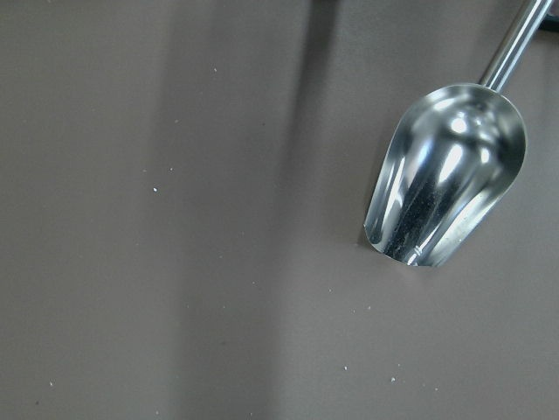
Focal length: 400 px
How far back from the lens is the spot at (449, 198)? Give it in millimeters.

319 mm

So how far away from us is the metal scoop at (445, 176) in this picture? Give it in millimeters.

320 mm

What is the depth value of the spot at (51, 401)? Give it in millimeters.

358 mm

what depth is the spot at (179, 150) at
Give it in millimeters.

355 mm

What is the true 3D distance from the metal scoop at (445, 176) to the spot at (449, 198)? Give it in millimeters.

17 mm

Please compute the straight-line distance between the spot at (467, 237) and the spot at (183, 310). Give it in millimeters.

250 mm

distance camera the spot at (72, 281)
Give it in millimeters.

359 mm

